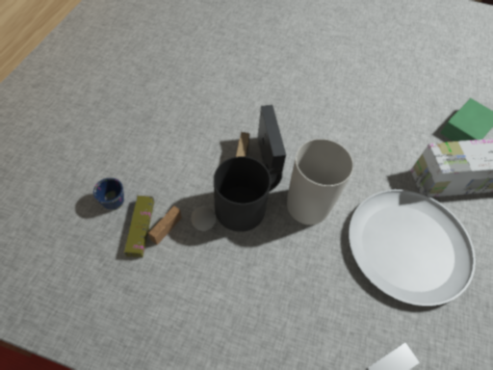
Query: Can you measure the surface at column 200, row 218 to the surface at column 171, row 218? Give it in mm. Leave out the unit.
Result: 51
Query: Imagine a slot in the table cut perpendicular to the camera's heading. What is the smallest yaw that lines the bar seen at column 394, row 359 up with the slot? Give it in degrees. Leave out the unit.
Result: 29
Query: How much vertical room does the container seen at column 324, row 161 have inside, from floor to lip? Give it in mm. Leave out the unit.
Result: 137
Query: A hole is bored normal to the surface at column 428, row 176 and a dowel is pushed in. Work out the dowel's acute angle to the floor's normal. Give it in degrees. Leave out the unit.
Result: 90
